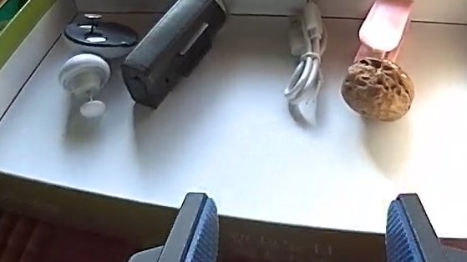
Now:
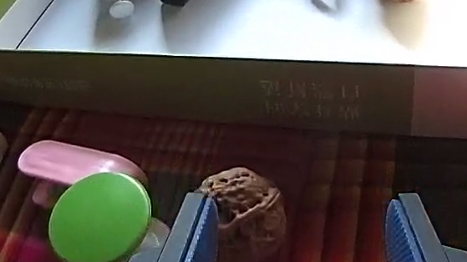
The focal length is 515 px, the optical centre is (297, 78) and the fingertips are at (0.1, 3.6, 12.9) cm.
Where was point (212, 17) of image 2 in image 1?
[186, 124]
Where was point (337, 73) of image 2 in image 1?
[311, 235]
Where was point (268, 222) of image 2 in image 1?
out of view
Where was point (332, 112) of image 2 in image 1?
out of view
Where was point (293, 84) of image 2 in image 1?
[265, 238]
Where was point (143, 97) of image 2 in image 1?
[112, 219]
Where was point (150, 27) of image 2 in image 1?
[121, 131]
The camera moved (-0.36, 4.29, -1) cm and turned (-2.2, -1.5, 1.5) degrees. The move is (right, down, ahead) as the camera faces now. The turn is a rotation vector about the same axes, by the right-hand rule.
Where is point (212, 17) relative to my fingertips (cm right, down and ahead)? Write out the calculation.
In image 1: (186, 124)
Lens distortion: small
Without the rotation = (186, 124) rotated by (2.2, 1.5, -1.5) degrees = (201, 107)
Shift in y = 107 − 17 = 90 px
Pixels from centre = 107 − 78 = 29 px
Depth = (focal length × move down − pixels from centre × move ahead) / shift = (515 × 4.29 − 29 × (-1)) / 90 = (2209.35 − (-29)) / 90 = 2238.35 / 90 = 24.9 cm
Right of the camera = (x − centre x) × depth / focal length = (212 − 297) × 24.9 / 515 = -4.1 cm
Down from the camera = (y − centre y) × depth / focal length = (17 − 78) × 24.9 / 515 = -2.9 cm
Offset = (right, down, depth) − fingertips = (-4.1, -2.9, 24.9) − (0.1, 3.6, 12.9) = (-4.2, -6.5, 12.0) cm
Between the fingers? no
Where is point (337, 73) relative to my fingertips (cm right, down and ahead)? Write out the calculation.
In image 1: (311, 235)
Lens distortion: small
Without the rotation = (311, 235) rotated by (2.2, 1.5, -1.5) degrees = (328, 213)
Shift in y = 213 − 73 = 140 px
Pixels from centre = 213 − 78 = 135 px
Depth = (focal length × move down − pixels from centre × move ahead) / shift = (515 × 4.29 − 135 × (-1)) / 140 = (2209.35 − (-135)) / 140 = 2344.35 / 140 = 16.7 cm
Right of the camera = (x − centre x) × depth / focal length = (337 − 297) × 16.7 / 515 = 1.3 cm
Down from the camera = (y − centre y) × depth / focal length = (73 − 78) × 16.7 / 515 = -0.2 cm
Offset = (right, down, depth) − fingertips = (1.3, -0.2, 16.7) − (0.1, 3.6, 12.9) = (1.2, -3.8, 3.8) cm
Between the fingers? no
